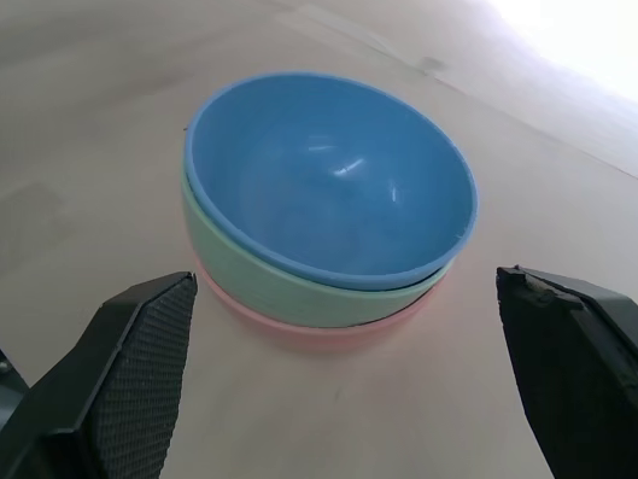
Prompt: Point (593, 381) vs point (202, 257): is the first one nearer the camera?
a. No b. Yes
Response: b

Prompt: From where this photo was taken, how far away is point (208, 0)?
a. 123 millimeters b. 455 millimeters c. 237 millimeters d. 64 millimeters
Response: b

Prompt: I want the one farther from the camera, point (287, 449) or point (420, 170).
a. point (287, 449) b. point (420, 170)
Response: b

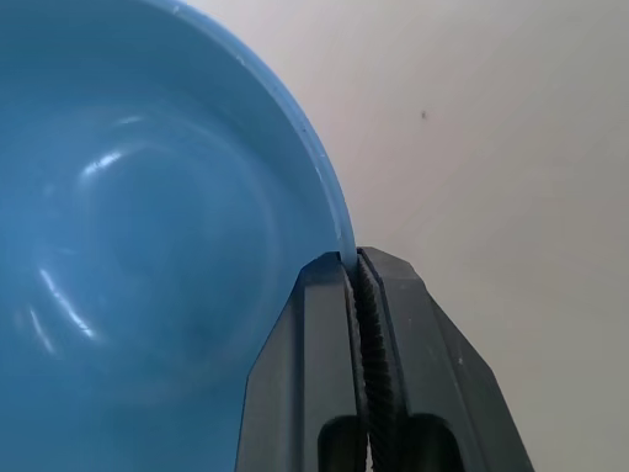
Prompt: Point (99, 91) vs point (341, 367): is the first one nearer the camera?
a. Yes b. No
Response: b

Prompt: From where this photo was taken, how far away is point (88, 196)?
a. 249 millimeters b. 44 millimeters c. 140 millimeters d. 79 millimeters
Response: c

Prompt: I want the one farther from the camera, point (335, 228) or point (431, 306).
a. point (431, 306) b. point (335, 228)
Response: b

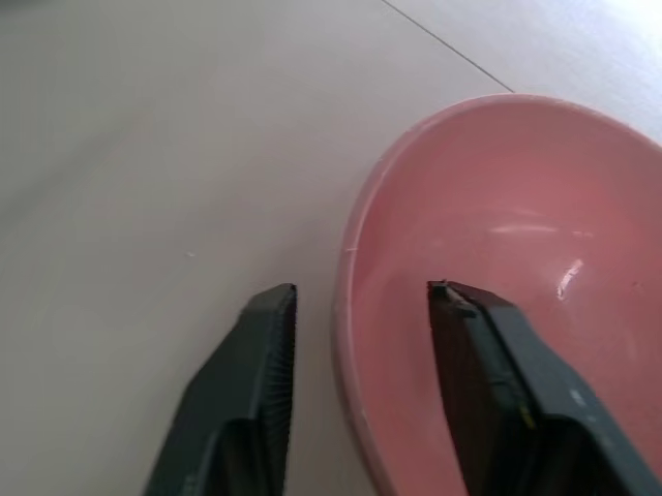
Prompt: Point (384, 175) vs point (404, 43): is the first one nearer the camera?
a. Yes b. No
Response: a

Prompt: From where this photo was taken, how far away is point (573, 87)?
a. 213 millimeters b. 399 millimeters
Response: a

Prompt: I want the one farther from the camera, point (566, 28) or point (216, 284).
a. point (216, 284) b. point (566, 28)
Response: b

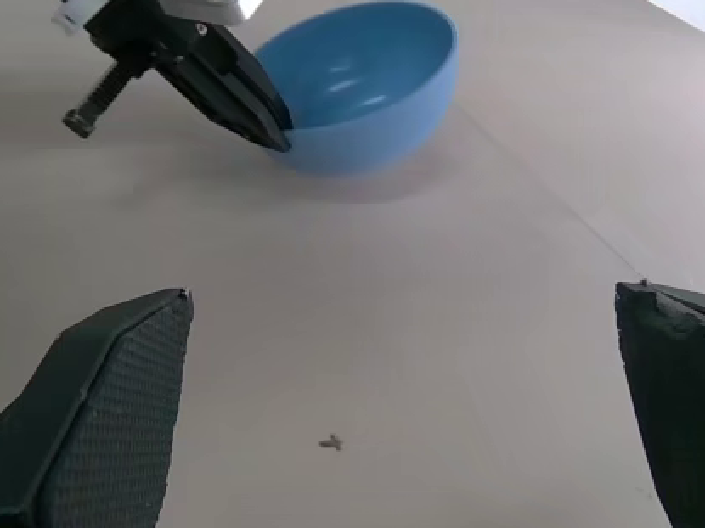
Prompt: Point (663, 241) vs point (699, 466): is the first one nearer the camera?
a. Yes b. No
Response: b

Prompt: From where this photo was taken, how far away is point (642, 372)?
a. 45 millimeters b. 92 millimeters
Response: b

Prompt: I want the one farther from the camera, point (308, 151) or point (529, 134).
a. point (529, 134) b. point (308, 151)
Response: a

